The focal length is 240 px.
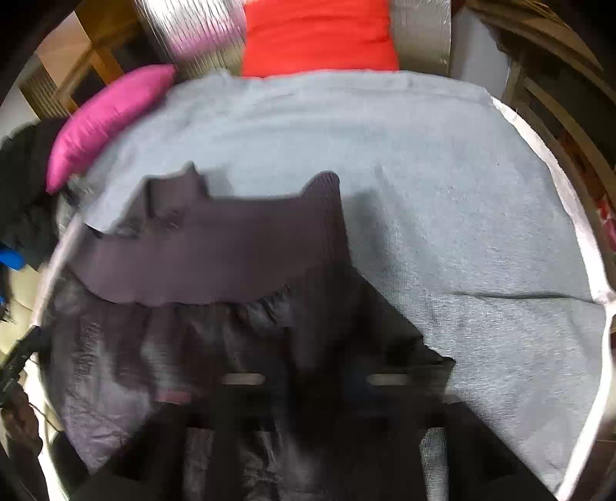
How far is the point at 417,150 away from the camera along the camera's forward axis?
23.5 centimetres

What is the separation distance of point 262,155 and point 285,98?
6.72 inches

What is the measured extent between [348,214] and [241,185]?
130 mm

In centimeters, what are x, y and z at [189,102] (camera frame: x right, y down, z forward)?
(-26.1, -34.6, 35.9)

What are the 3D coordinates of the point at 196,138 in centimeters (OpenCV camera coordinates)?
(-20.5, -22.5, 33.5)

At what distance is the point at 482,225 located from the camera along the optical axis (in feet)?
0.604

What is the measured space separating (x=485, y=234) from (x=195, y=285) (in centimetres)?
24.9

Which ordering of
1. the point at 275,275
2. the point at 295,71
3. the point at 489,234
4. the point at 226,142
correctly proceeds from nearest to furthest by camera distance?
the point at 275,275 < the point at 489,234 < the point at 226,142 < the point at 295,71

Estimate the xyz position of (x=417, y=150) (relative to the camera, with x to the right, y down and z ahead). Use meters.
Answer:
(0.122, -0.138, 0.235)

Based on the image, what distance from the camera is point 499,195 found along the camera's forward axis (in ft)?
0.637

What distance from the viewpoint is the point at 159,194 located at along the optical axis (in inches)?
8.90

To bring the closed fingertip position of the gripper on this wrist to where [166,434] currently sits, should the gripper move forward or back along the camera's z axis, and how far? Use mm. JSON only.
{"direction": "back", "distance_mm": 87}

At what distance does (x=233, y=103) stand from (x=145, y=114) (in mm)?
233

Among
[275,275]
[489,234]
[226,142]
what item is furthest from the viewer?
[226,142]

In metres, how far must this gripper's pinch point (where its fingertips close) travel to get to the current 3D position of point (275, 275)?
0.044

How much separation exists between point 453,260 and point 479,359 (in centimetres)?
8.6

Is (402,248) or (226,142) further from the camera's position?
(226,142)

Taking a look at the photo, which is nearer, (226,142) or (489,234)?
(489,234)

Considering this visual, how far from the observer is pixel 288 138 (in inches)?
10.84

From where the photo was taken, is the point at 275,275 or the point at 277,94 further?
the point at 277,94

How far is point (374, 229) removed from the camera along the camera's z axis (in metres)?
0.199

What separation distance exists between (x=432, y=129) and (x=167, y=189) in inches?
13.50

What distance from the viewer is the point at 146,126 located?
0.355 meters

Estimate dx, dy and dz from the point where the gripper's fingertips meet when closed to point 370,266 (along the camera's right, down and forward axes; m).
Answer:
(0.044, -0.038, 0.058)

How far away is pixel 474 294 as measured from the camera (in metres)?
0.162

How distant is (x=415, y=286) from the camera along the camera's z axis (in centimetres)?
17.4

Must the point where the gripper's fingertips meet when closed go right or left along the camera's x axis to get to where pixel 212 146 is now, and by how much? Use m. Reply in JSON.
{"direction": "left", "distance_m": 0.157}
